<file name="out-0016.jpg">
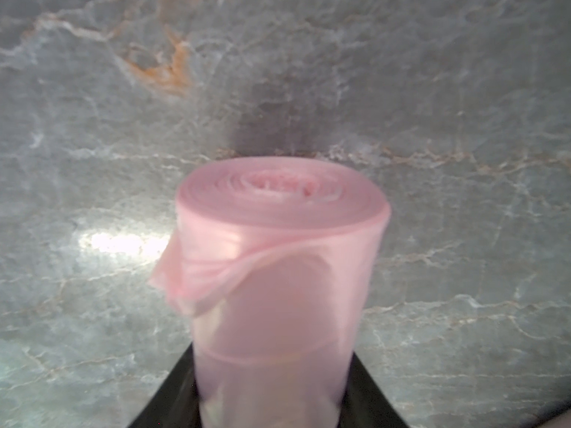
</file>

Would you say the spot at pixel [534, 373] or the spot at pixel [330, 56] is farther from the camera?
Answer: The spot at pixel [534, 373]
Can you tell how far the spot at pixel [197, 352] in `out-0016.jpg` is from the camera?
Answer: 6.0 cm
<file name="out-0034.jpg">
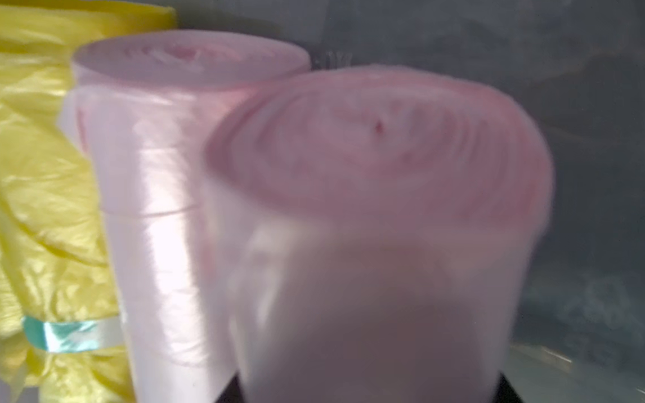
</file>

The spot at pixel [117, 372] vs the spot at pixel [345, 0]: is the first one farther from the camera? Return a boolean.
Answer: True
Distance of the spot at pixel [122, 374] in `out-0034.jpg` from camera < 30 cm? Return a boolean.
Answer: True
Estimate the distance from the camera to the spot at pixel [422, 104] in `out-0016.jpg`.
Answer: 7.6 cm
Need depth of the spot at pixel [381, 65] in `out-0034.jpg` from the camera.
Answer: 8.7 cm
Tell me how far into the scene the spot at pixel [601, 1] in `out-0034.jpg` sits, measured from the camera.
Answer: 6.0 cm
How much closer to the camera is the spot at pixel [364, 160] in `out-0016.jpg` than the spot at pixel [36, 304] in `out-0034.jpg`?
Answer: 3.5 cm
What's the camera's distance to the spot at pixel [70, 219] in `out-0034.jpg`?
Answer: 10.4 cm
